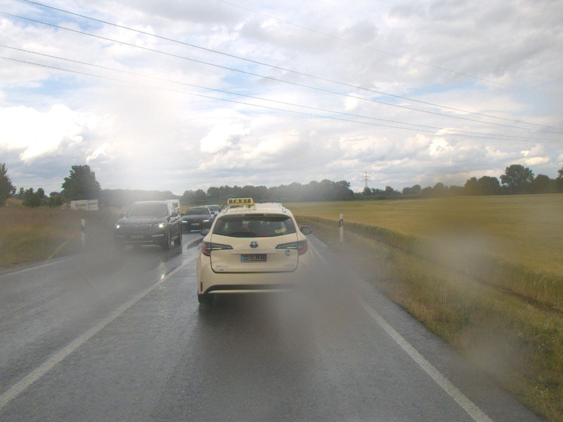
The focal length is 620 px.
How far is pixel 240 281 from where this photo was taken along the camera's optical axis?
835 cm

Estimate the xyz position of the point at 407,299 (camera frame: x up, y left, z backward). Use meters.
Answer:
(-1.28, -1.92, -9.40)

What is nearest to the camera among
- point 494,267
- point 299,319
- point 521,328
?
point 521,328

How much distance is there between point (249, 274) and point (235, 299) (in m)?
0.41

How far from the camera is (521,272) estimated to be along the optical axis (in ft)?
49.0

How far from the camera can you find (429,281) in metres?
11.0

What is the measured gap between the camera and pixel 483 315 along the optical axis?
26.6 feet

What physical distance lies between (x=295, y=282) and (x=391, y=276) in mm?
3957

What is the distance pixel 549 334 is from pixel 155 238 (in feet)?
53.4

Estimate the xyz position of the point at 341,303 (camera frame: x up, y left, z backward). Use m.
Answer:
(-1.27, -0.86, -8.91)

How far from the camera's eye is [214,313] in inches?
340

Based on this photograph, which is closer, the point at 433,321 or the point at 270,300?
the point at 433,321

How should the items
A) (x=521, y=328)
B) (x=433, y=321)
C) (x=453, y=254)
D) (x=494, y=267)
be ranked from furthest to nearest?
(x=453, y=254), (x=494, y=267), (x=433, y=321), (x=521, y=328)

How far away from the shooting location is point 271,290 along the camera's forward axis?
844 centimetres

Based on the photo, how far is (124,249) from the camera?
859 inches

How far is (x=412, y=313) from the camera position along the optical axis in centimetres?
869

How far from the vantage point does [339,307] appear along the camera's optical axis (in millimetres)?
9015

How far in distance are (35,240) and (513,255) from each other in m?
18.9

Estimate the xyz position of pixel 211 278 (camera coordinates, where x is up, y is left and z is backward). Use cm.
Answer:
(-88, 96, -841)

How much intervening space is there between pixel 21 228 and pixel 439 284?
23578 millimetres

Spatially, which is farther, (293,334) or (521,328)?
(293,334)

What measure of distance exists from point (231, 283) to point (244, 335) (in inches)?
27.8

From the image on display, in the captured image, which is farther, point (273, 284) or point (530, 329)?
point (273, 284)
